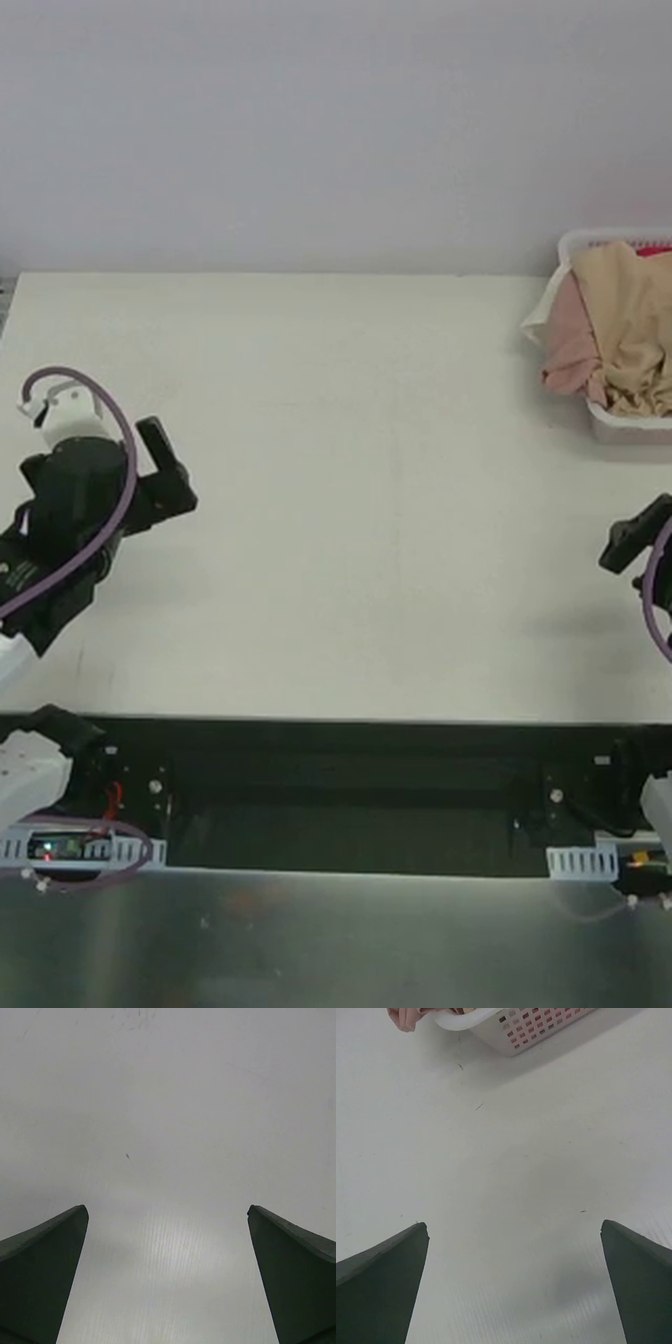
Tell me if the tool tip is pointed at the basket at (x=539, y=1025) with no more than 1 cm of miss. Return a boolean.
False
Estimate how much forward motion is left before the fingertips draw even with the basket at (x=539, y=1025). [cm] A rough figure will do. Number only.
25
